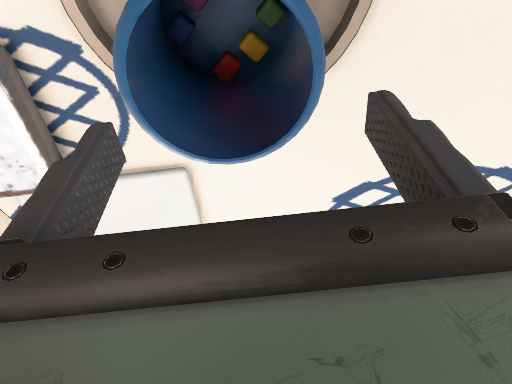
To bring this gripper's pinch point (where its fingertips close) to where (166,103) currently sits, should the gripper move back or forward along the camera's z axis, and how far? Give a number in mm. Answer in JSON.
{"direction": "forward", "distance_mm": 66}

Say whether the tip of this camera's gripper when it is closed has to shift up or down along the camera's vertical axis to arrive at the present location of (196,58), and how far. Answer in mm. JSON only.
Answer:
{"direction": "up", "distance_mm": 79}

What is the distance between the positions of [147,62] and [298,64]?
9.5 centimetres

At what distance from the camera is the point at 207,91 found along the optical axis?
0.916 feet

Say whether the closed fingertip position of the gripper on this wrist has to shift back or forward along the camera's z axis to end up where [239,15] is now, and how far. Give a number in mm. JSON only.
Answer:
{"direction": "forward", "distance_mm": 112}

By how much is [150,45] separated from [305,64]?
0.103m

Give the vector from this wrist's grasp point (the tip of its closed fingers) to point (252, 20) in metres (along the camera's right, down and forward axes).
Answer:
(0.004, -0.102, 0.114)

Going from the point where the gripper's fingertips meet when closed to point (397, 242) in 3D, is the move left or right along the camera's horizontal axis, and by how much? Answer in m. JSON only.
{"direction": "right", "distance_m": 0.034}

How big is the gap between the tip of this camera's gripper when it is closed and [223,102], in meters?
0.116

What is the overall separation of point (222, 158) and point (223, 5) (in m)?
0.133

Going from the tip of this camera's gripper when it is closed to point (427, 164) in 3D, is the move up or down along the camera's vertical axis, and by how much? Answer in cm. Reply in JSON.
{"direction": "down", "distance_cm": 2.1}

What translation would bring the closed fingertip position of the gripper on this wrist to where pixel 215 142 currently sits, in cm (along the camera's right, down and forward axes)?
(-1.9, -0.2, 6.2)

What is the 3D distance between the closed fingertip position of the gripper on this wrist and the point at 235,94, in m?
0.128

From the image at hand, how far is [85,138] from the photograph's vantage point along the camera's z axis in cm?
14.4

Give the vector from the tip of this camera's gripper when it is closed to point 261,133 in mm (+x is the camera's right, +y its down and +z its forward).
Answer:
(10, -7, 62)

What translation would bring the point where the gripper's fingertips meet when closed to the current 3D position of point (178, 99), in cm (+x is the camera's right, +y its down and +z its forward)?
(-4.6, -3.4, 8.3)

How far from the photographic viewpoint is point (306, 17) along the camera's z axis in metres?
0.160

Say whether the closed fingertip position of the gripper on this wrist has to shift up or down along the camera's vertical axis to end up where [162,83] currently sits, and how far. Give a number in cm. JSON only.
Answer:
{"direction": "up", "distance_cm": 4.3}

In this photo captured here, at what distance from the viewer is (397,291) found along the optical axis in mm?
61

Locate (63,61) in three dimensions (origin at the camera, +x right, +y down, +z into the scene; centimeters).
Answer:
(-15.8, -10.7, 29.4)
